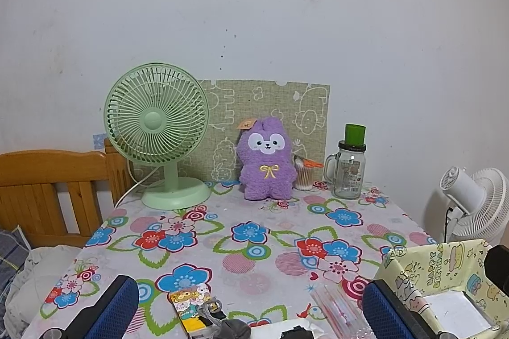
[request] Taking the top-left corner as the origin, which would have the minimum y pixel coordinate, the purple plush at pixel 267,175 or the green fan at pixel 156,106?
[reply] The green fan.
[request] Suppose someone at the camera is told the green fan at pixel 156,106 is leftward of the purple plush at pixel 267,175. Were they told the truth?
[reply] Yes.
[request] Where, left or right, would the green fan at pixel 156,106 be in a left-right mirrored copy of the picture?
[reply] Right.
